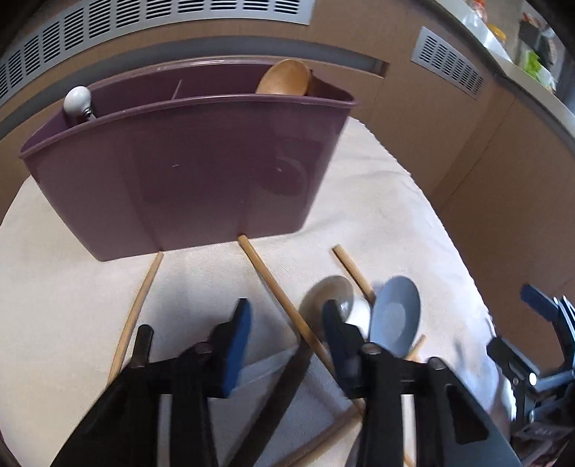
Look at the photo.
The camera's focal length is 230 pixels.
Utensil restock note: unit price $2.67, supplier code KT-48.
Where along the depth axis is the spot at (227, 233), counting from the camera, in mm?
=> 150
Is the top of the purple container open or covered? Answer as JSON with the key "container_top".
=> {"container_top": "open"}
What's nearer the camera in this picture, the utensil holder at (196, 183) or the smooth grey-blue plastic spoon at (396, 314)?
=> utensil holder
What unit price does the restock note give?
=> $2.67
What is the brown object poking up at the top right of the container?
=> It is the rounded end of a wooden spoon.
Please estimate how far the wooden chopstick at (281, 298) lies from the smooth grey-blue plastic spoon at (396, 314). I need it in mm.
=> 79
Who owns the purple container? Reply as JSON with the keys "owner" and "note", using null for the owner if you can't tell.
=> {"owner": null, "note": "The photo doesn't show who owns the container."}
